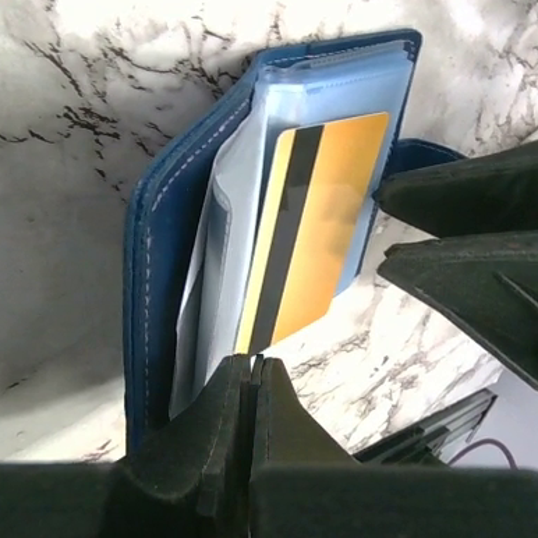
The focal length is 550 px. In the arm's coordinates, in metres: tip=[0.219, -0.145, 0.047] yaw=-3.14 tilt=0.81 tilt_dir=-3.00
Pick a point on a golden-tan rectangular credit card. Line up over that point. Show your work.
Golden-tan rectangular credit card: at (322, 163)
Spot straight below the gripper: (168, 301)
Gap right in the image ~ 0.052 m
Gap up in the image ~ 0.032 m
Image right, in the arm's axes = (cos(yaw), sin(yaw)) = (cos(-3.14), sin(-3.14)) = (-1.000, -0.002)
Image up, in the arm's axes = (-sin(yaw), cos(yaw)) = (0.002, -1.000)
Move = gap right * image right + gap up * image up = 0.052 * (-1.000, -0.002) + 0.032 * (0.002, -1.000) = (-0.052, -0.032) m
Target = tip + move = (0.219, -0.145) + (-0.052, -0.032) = (0.167, -0.177) m
Distance to move = sqrt((-0.052)**2 + (-0.032)**2) = 0.061 m
Lined up already (within 0.02 m)? 0.061 >= 0.02, so no
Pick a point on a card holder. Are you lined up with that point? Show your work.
Card holder: at (165, 209)
Spot straight below the gripper: (168, 301)
Gap right in the image ~ -0.010 m
Gap up in the image ~ 0.050 m
Image right, in the arm's axes = (cos(yaw), sin(yaw)) = (cos(-3.14), sin(-3.14)) = (-1.000, -0.002)
Image up, in the arm's axes = (-sin(yaw), cos(yaw)) = (0.002, -1.000)
Move = gap right * image right + gap up * image up = -0.010 * (-1.000, -0.002) + 0.050 * (0.002, -1.000) = (0.010, -0.050) m
Target = tip + move = (0.219, -0.145) + (0.010, -0.050) = (0.229, -0.195) m
Distance to move = sqrt(0.010**2 + (-0.050)**2) = 0.051 m
Lined up (within 0.02 m)? 0.051 >= 0.02, so no
